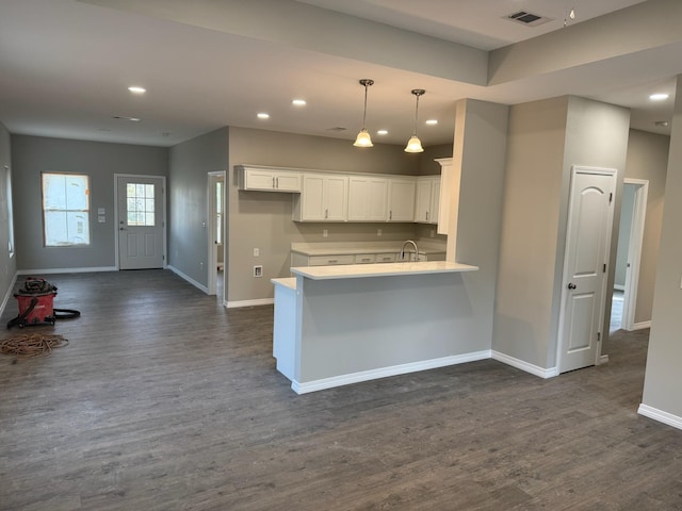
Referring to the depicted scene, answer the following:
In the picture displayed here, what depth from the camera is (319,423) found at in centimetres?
337

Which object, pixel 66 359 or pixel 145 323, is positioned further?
pixel 145 323

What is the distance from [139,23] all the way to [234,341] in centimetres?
346

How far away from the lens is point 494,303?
4.88 metres

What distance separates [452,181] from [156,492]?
367 cm

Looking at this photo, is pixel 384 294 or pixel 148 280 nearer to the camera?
pixel 384 294

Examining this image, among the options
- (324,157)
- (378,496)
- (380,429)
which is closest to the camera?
(378,496)

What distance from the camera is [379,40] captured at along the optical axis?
3.31 m

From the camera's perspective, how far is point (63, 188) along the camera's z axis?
9172mm

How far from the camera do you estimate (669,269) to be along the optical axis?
344 centimetres

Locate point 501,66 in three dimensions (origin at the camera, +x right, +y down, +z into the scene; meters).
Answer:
(1.34, -1.58, 3.79)

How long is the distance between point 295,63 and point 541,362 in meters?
3.56

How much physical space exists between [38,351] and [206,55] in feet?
11.5

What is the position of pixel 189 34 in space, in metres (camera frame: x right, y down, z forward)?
(-0.96, -1.39, 2.86)

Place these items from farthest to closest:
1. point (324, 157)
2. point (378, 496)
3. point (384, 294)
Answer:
point (324, 157)
point (384, 294)
point (378, 496)

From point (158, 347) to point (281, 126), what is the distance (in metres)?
3.40

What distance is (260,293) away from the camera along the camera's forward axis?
23.1ft

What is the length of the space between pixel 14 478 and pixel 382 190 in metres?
6.03

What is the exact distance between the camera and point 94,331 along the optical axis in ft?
17.8

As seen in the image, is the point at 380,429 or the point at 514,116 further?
the point at 514,116

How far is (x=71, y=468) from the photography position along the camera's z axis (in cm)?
270

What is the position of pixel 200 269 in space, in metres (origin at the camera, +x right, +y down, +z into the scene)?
(-2.49, 0.26, 8.05)

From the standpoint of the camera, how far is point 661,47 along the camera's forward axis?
282 cm
